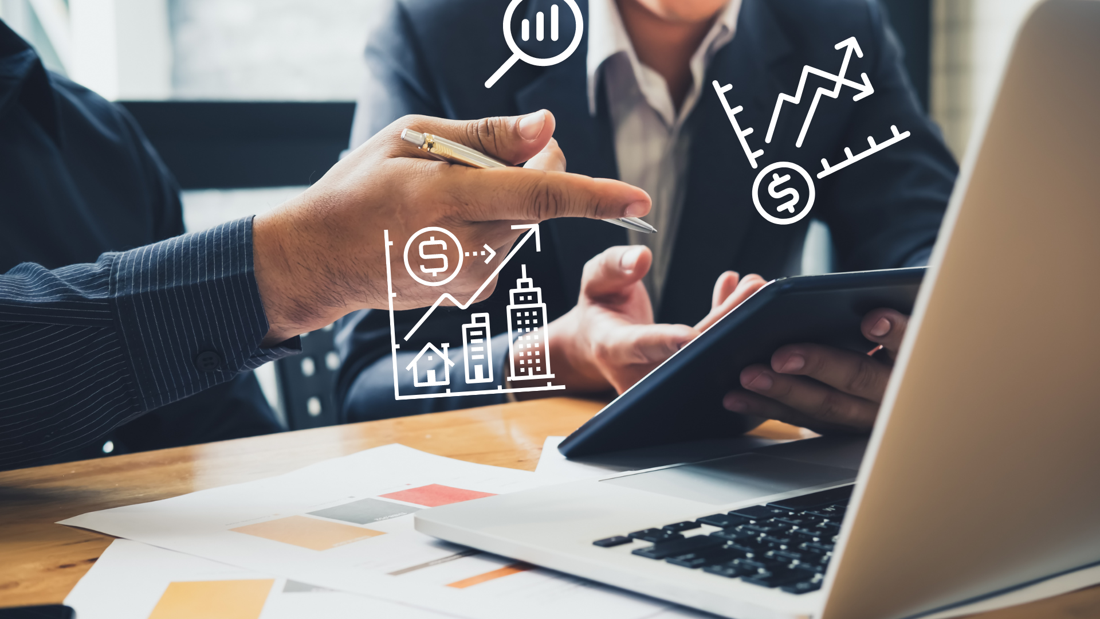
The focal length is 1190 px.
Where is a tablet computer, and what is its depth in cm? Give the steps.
Pixel: (736, 349)
Edges: (564, 455), (921, 267)
Size in pixels = √((921 - 564)² + (455 - 267)²) = 403 px
Real size ≈ 24.4 cm
Depth = focal length × real size / size in pixels = 1190 × 24.4 / 403 = 72.0 cm
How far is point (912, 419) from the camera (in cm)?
46.1
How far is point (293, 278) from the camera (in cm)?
77.6
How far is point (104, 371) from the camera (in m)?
0.78
